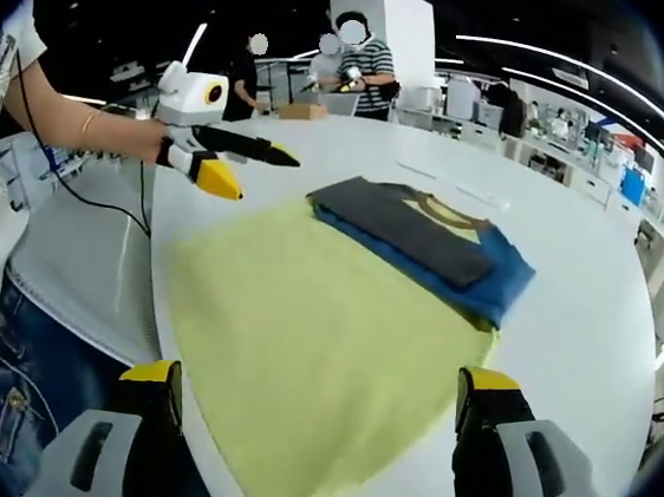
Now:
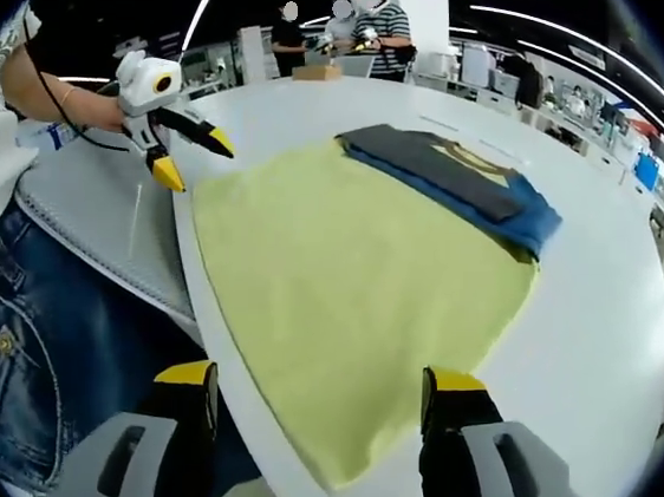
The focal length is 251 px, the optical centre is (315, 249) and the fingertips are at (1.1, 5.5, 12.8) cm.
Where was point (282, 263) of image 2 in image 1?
[243, 336]
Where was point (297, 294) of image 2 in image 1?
[253, 367]
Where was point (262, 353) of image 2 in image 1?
[222, 419]
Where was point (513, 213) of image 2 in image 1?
[479, 276]
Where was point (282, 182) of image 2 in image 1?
[250, 248]
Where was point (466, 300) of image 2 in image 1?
[412, 378]
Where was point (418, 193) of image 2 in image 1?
[381, 259]
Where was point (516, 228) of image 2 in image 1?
[480, 295]
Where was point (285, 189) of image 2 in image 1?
[252, 256]
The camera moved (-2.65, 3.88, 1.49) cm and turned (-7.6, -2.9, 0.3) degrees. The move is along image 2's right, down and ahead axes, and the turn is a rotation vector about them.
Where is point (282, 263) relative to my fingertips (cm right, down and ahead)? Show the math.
Match in image 1: (243, 336)
Lens distortion: too large to triangulate
Depth by eye ≈ 19.9 cm
Right of the camera = (x - centre x) × depth / focal length = (282 - 315) × 19.9 / 251 = -2.6 cm
Down from the camera = (y - centre y) × depth / focal length = (263 - 249) × 19.9 / 251 = 1.1 cm
Offset = (right, down, depth) - fingertips = (-2.6, 1.1, 19.9) - (1.1, 5.5, 12.8) = (-3.7, -4.4, 7.1) cm
Is that point where the fingertips would close? no
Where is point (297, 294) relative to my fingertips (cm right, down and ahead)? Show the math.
Match in image 1: (253, 367)
Lens distortion: too large to triangulate
Depth by eye ≈ 17.6 cm
Right of the camera = (x - centre x) × depth / focal length = (297 - 315) × 17.6 / 251 = -1.3 cm
Down from the camera = (y - centre y) × depth / focal length = (294 - 249) × 17.6 / 251 = 3.2 cm
Offset = (right, down, depth) - fingertips = (-1.3, 3.2, 17.6) - (1.1, 5.5, 12.8) = (-2.4, -2.3, 4.8) cm
Is that point where the fingertips would close? no
